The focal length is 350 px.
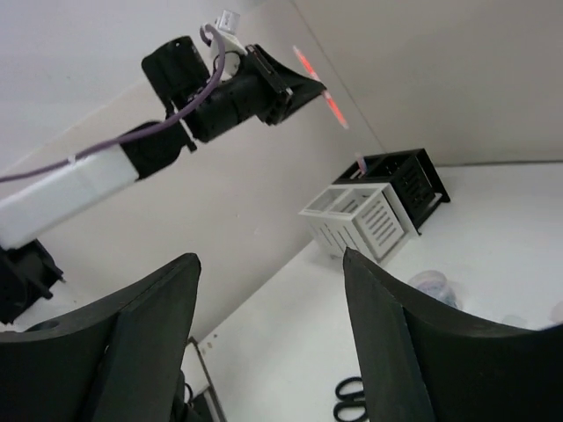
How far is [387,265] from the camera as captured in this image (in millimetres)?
644

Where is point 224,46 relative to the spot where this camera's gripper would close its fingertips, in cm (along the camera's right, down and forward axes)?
(-7.1, -23.6, 29.9)

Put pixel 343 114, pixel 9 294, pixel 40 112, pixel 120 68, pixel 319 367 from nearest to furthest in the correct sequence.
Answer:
pixel 9 294 → pixel 319 367 → pixel 40 112 → pixel 120 68 → pixel 343 114

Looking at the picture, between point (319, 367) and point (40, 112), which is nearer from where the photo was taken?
point (319, 367)

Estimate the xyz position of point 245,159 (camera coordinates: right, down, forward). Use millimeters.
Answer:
(-94, -135, 874)

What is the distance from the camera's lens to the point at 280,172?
911mm

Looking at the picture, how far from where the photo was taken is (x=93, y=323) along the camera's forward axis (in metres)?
0.073

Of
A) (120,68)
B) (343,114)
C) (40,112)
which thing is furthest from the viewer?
(343,114)

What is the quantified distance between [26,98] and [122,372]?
0.838 meters

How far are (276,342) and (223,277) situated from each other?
272 millimetres

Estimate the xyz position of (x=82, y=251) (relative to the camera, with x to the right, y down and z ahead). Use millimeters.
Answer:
(-437, 84, 749)

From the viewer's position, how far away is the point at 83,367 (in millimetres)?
63

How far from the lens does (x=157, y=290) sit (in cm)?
9.9

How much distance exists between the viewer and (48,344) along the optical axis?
55 millimetres

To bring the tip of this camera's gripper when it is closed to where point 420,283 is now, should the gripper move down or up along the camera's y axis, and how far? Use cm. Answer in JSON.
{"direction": "down", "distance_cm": 8.0}

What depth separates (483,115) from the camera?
68.6 cm

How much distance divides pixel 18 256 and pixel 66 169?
128mm

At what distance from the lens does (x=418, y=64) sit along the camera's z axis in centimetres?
72.4

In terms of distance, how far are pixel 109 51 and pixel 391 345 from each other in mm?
874

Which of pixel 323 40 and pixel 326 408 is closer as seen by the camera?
pixel 326 408

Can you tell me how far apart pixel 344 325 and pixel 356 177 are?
1.150ft

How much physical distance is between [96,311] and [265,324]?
0.670 meters

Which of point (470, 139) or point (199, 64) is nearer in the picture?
point (199, 64)

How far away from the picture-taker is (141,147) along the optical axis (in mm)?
406

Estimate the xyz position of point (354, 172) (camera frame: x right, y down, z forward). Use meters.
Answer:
(0.164, -0.093, 0.798)

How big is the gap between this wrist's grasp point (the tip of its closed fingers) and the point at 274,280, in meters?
0.722

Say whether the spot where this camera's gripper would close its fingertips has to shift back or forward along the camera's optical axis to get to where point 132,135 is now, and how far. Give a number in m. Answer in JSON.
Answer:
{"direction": "forward", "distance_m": 0.247}
